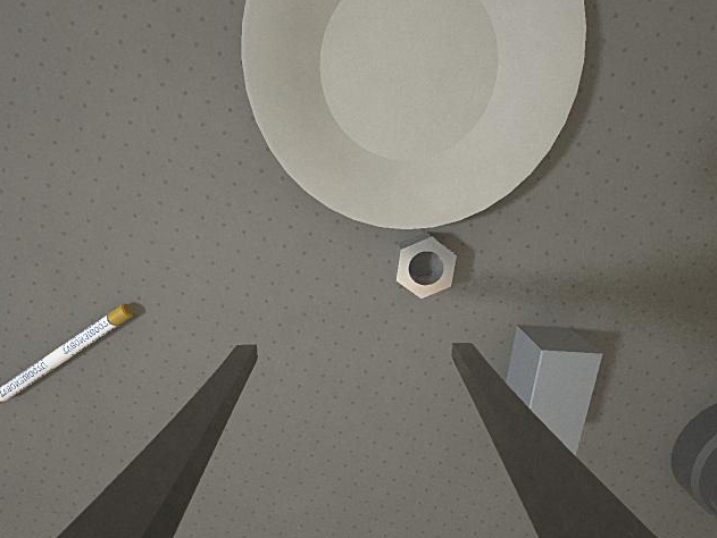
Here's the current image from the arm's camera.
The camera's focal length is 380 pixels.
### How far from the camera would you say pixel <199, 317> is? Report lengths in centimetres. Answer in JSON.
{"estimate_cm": 24.4}

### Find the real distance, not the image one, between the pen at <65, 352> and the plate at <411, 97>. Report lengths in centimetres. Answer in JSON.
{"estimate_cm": 26.1}

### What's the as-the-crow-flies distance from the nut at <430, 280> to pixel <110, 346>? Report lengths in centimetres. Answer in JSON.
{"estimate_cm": 21.1}

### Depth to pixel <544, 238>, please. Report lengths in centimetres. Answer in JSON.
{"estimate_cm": 23.0}

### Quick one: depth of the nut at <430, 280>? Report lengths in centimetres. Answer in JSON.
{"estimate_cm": 22.5}

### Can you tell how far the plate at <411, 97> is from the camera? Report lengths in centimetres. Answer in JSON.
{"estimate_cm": 20.5}

